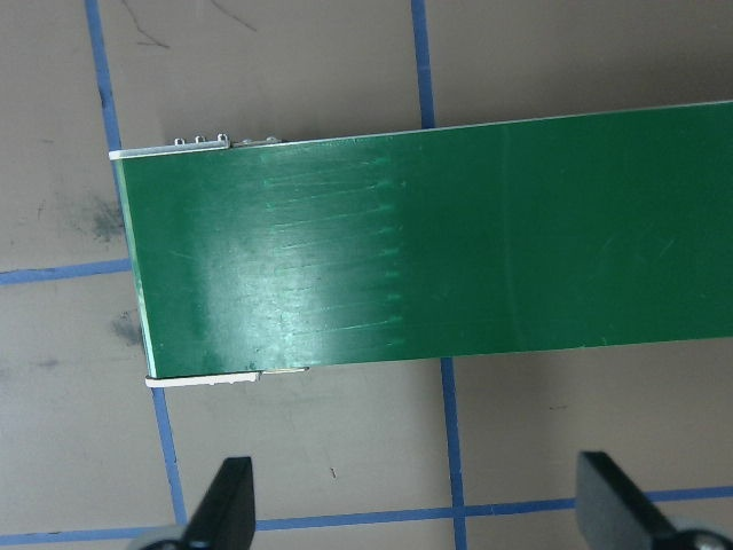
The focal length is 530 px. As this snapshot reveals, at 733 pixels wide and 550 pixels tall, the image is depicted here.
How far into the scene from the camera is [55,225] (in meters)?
0.425

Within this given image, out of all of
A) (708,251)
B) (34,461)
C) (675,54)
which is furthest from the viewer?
(34,461)

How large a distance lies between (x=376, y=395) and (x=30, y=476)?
1.032ft

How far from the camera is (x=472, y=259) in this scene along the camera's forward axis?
1.143 feet

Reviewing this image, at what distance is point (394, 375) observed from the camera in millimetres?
433

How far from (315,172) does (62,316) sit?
10.22 inches

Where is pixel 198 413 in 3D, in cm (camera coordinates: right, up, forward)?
(-14.7, -11.9, 44.6)

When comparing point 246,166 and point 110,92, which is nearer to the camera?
point 246,166

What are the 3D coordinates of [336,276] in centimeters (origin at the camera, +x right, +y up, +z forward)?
(-2.5, -0.3, 35.3)

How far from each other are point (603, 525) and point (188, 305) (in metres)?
0.296

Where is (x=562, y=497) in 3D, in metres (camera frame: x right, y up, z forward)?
(0.160, -0.190, 0.444)

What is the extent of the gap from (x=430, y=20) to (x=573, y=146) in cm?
14.5

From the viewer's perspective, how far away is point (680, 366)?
16.60 inches

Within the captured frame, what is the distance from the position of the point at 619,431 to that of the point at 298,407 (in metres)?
0.264

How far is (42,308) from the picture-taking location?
0.437 metres

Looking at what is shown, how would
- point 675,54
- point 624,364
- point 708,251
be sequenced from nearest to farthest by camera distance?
point 708,251 < point 675,54 < point 624,364

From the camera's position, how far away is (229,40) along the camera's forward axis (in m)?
0.396

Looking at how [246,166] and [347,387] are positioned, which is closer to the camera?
[246,166]

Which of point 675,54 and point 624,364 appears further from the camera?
point 624,364

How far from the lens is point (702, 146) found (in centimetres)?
33.2

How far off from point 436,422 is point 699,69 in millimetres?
334

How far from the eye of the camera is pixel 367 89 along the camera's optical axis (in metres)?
0.398

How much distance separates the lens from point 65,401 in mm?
449
